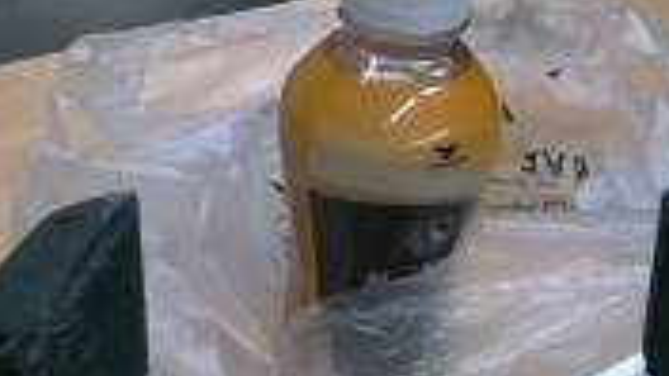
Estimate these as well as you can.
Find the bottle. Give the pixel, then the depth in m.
(389, 127), 0.20 m
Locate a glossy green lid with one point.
I don't see a glossy green lid.
